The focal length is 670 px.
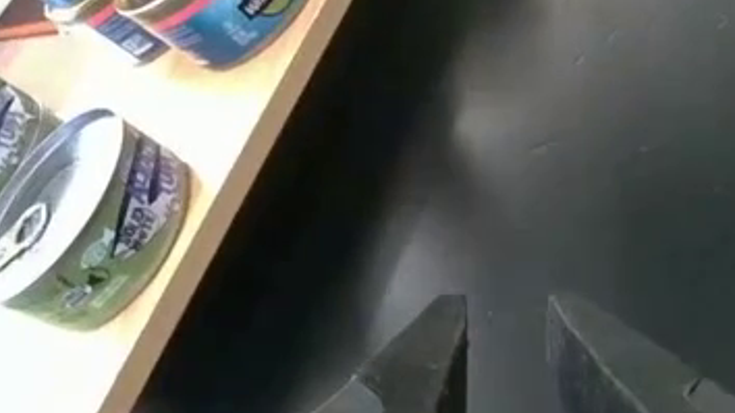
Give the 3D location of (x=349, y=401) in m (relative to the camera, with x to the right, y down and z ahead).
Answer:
(-0.002, 0.020, 0.069)

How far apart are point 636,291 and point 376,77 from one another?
170mm

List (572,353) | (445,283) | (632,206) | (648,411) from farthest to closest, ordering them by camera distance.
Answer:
(445,283)
(632,206)
(572,353)
(648,411)

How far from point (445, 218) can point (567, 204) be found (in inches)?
1.89

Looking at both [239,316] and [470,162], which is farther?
[239,316]

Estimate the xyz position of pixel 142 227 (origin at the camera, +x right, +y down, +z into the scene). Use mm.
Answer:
(-79, 7, 252)

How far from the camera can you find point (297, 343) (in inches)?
10.23

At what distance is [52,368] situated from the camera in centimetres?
26.8

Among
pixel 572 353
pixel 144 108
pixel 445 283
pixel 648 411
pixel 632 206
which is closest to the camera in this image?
pixel 648 411

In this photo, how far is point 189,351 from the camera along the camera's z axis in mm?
299

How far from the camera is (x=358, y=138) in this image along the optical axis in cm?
29.9

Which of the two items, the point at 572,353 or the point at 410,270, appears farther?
the point at 410,270

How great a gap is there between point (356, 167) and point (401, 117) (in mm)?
29

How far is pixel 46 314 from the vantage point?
0.844 feet

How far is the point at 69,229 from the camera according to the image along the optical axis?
242 millimetres

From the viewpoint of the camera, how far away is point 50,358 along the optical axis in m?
0.273

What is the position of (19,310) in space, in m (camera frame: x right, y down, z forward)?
(-0.122, 0.037, 0.254)

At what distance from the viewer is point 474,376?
0.204 m

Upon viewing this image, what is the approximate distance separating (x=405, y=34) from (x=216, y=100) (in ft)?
0.298

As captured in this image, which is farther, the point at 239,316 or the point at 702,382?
the point at 239,316

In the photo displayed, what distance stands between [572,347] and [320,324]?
0.180 m

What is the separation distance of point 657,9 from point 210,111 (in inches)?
7.32

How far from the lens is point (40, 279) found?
0.242 m
